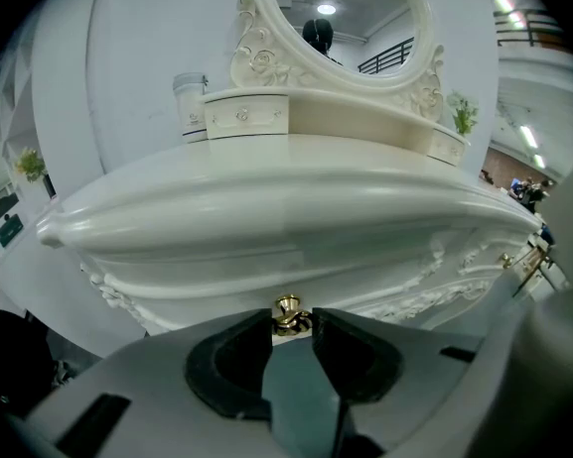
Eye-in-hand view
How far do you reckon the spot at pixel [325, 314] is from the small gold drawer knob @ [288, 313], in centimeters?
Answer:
3 centimetres
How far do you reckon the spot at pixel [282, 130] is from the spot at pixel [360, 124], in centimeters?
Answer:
22 centimetres
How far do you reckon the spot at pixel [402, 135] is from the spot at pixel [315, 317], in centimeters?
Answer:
53 centimetres
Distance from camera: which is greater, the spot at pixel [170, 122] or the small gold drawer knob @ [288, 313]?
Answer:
The spot at pixel [170, 122]
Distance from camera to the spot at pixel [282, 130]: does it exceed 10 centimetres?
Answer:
Yes
